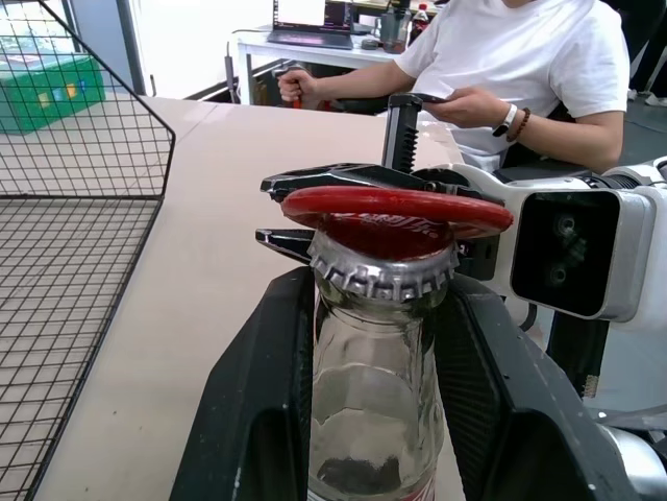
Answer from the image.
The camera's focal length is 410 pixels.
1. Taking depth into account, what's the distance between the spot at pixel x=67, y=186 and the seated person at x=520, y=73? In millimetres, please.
The distance is about 869 millimetres.
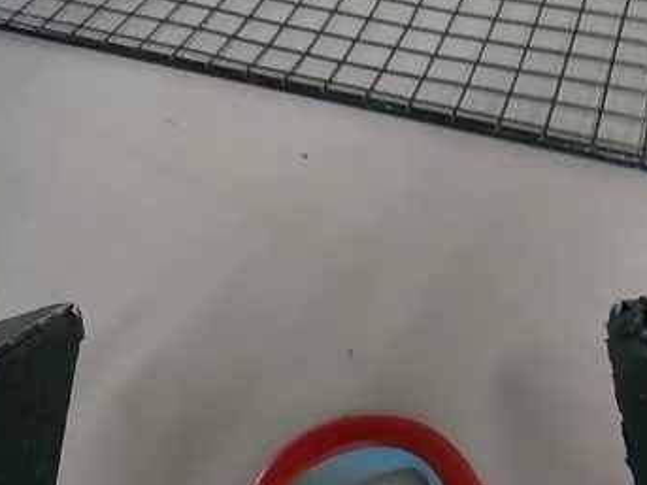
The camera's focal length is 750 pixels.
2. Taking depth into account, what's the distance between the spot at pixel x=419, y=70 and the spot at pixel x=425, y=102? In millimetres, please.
The distance is about 14 millimetres.
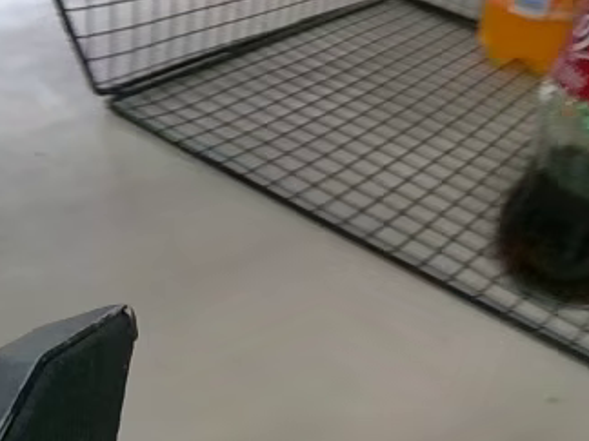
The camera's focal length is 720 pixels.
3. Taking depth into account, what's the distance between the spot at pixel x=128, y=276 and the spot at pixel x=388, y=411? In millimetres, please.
The distance is about 102 millimetres.
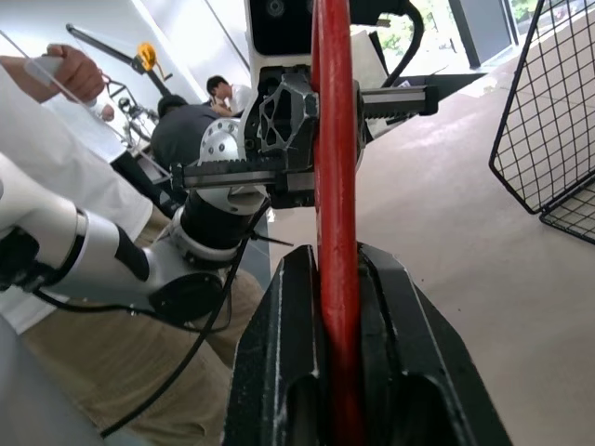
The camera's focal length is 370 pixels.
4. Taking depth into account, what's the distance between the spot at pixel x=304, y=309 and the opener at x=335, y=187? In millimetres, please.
The distance is about 23 millimetres.
